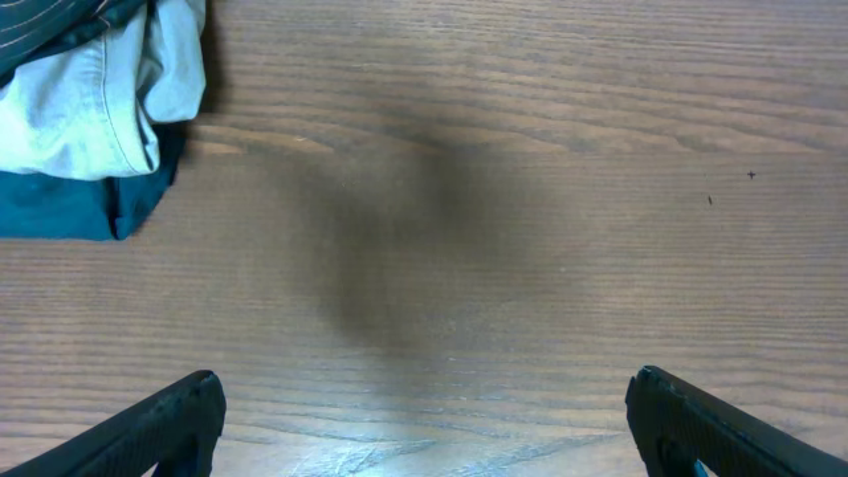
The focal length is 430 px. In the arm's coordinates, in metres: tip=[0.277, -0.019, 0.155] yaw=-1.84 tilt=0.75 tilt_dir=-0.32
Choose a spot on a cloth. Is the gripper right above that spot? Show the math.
Cloth: at (86, 98)
Where the gripper would land: (410, 377)
Error right in the picture ≈ -0.173 m
Error up in the picture ≈ 0.138 m
Picture right, in the arm's axes = (cos(yaw), sin(yaw)) = (cos(-1.84), sin(-1.84)) = (-0.266, -0.964)
Picture up, in the arm's axes = (-sin(yaw), cos(yaw)) = (0.964, -0.266)
Move = error right × picture right + error up × picture up = -0.173 × (-0.266, -0.964) + 0.138 × (0.964, -0.266) = (0.179, 0.130) m
Target = tip + move = (0.277, -0.019) + (0.179, 0.130) = (0.456, 0.111) m
Length of the move = √(0.179² + 0.130²) = 0.221 m
Lined up (within 0.02 m)? 0.221 ≥ 0.02, so no
